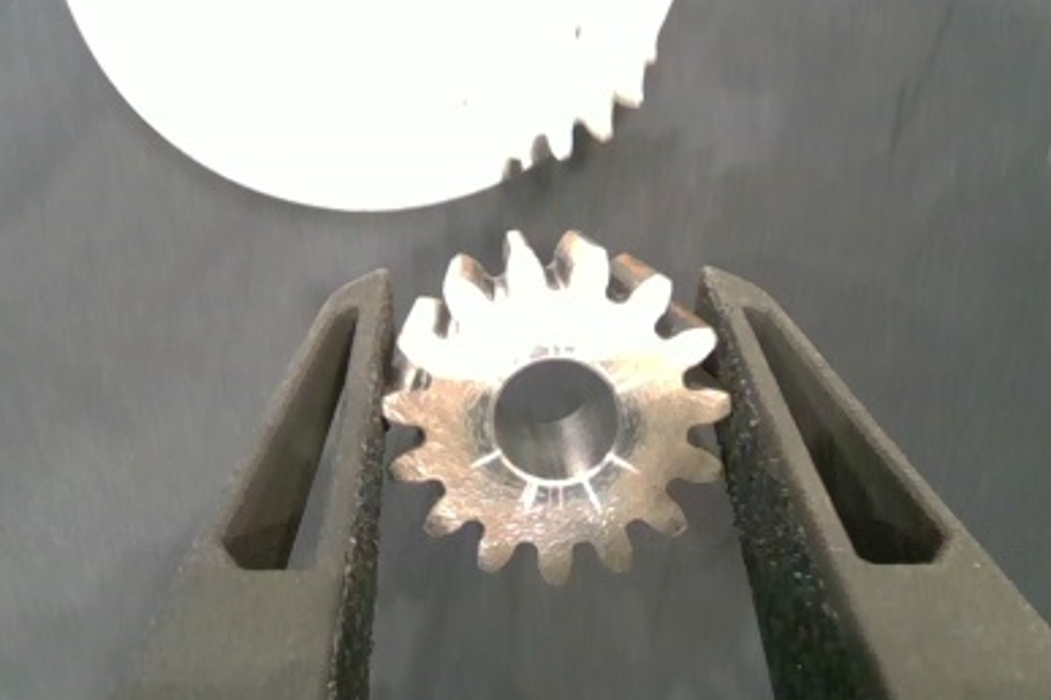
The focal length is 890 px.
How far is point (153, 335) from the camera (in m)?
0.204
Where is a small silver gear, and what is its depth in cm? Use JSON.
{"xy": [571, 432], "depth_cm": 11.0}
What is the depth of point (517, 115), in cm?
16.5
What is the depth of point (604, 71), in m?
0.163
